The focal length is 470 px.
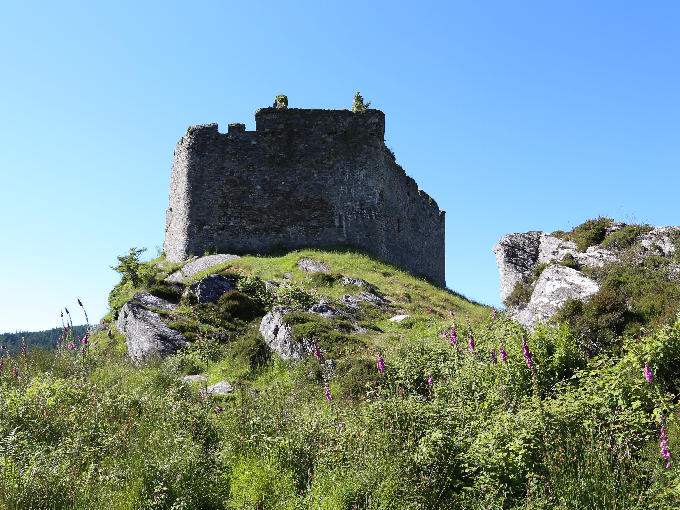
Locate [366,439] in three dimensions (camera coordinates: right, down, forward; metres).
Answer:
(0.26, 1.82, 4.64)

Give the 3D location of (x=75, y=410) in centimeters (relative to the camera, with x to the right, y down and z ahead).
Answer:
(-289, 170, 504)

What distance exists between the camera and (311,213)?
70.3ft

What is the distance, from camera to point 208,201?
21.0 m

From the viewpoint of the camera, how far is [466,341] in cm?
709

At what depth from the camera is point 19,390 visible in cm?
536

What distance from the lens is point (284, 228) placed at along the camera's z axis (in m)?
21.3

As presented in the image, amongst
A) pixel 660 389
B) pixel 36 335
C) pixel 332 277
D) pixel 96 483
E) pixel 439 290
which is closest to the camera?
pixel 96 483

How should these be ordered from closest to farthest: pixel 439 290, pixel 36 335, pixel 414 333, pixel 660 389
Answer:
pixel 660 389 → pixel 414 333 → pixel 439 290 → pixel 36 335

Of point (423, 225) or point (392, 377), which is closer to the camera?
point (392, 377)

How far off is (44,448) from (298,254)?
15.5 metres

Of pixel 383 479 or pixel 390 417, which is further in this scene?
pixel 390 417

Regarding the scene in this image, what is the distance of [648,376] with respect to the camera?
399cm

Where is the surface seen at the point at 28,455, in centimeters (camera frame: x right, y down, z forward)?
(-278, 178, 410)

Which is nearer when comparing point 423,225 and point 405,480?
point 405,480

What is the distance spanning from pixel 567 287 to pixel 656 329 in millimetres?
2422

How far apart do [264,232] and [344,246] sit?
3.67m

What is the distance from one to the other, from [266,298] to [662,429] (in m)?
10.2

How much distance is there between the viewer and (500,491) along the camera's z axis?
14.1ft

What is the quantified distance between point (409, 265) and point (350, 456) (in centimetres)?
2085

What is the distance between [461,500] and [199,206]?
743 inches

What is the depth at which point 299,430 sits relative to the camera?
4.82m

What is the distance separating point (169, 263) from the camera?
67.9ft
